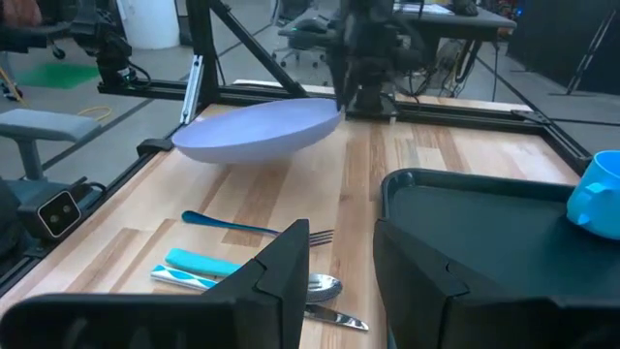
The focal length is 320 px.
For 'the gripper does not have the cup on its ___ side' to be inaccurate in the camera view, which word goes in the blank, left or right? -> Right.
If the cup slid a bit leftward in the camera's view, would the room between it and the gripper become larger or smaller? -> Smaller.
